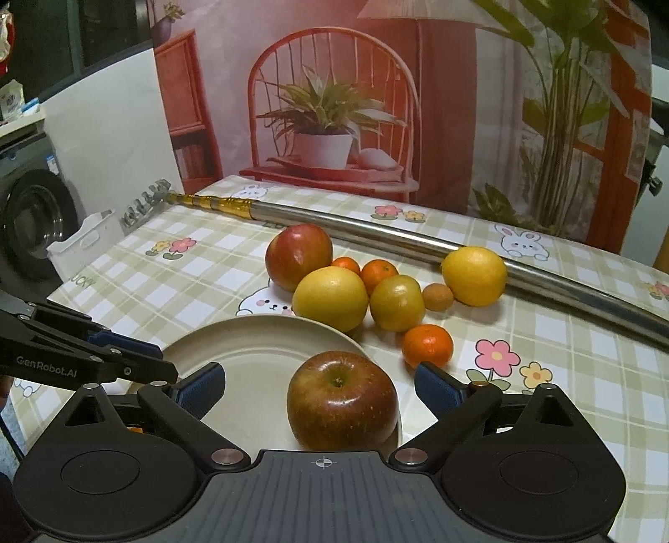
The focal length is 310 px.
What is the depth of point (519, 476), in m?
0.041
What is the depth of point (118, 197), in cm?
117.1
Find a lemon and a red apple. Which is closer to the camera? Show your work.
Lemon: at (330, 296), depth ≈ 23.6 cm
Red apple: at (342, 400), depth ≈ 14.6 cm
Depths: 14.6 < 23.6
Closer to the camera: red apple
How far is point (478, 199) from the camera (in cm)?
56.8
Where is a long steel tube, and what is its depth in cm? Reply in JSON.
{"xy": [581, 298], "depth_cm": 22.8}
